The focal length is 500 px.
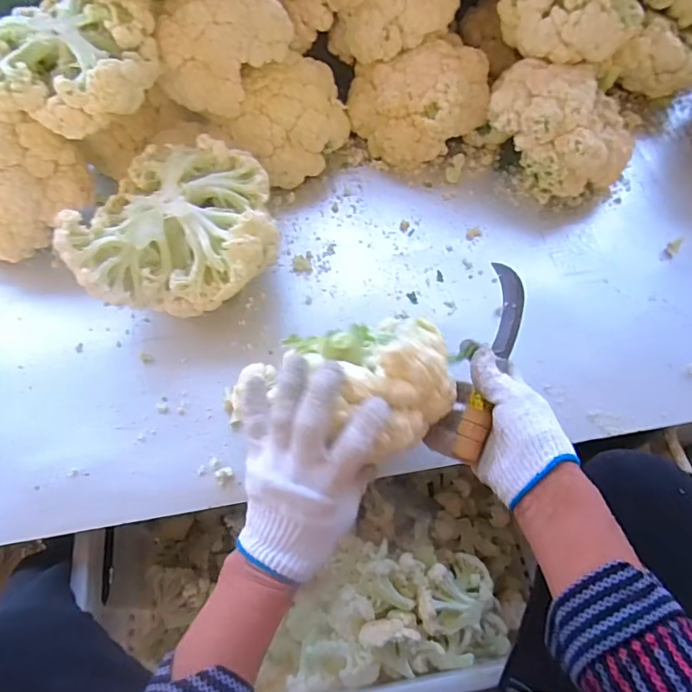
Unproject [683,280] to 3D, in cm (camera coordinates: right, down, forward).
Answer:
(42.3, -8.2, 62.8)

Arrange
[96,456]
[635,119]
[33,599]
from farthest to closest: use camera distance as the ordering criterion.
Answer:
[635,119]
[96,456]
[33,599]

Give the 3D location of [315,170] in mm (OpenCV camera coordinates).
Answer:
(-42, -237, 676)

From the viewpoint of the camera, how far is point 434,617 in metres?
0.52

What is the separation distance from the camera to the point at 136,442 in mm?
541

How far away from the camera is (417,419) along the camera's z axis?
41.1cm

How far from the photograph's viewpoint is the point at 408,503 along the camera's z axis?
2.125 feet

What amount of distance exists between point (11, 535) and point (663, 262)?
2.650 ft

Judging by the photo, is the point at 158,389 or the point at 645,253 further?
the point at 645,253

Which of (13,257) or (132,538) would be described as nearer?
(13,257)

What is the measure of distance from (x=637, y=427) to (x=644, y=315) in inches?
5.73

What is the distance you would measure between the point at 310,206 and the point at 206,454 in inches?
13.80

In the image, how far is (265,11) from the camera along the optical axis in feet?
1.92

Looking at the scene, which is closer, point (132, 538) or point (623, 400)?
point (623, 400)

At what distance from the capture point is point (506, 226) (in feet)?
2.17

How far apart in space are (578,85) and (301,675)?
0.74m

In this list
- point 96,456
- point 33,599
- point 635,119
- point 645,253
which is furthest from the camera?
point 635,119

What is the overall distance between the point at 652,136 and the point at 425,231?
15.02 inches

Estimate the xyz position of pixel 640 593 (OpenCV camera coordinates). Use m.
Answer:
(0.188, 0.157, 0.319)

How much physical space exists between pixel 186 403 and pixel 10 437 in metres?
0.19

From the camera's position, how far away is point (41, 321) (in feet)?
1.98

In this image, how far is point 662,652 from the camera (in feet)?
0.97

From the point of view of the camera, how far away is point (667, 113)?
0.75 meters
